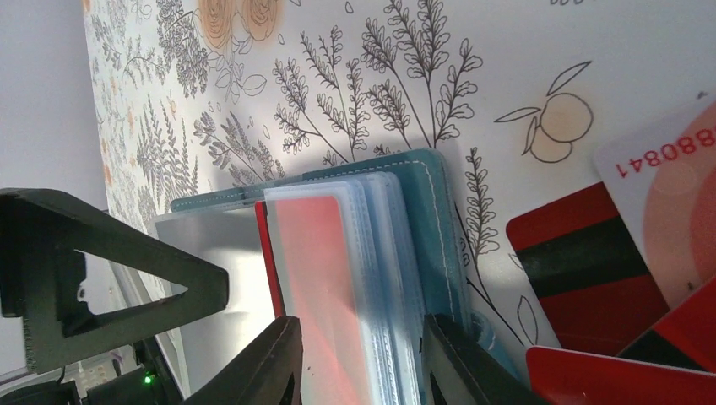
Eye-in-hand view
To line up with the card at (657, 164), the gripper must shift right.
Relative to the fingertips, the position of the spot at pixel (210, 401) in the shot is lower.
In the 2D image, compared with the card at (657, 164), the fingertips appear lower.
